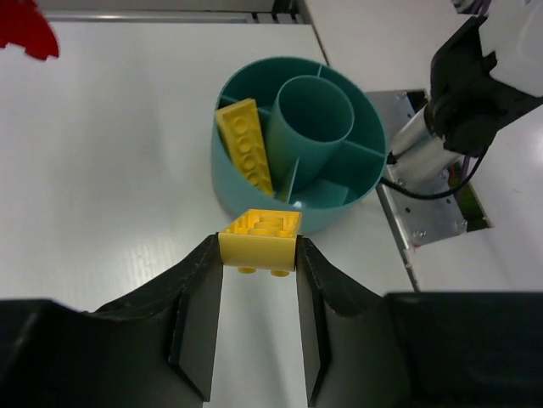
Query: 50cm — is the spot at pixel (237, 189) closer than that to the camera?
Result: Yes
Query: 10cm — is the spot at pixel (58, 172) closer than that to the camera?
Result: No
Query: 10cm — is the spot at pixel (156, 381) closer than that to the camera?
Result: Yes
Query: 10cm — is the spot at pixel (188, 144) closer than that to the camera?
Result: No
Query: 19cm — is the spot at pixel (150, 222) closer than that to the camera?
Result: No
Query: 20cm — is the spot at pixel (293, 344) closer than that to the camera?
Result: No
